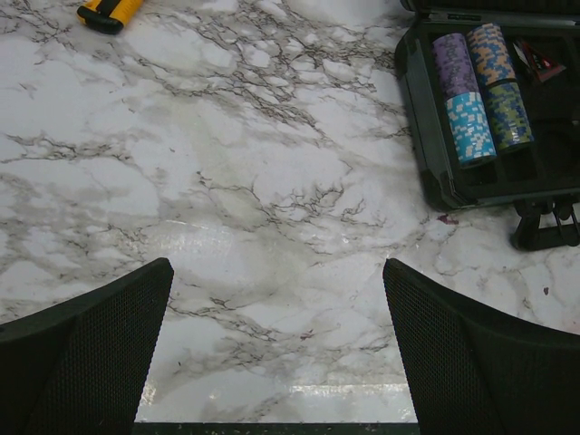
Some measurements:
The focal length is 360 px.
Input: Give the lateral move that would center the gripper on the case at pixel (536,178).
Output: 26.4 centimetres right.
Input: Tell me the along-axis distance from the gripper's tips to the case.
Output: 19.1 centimetres.
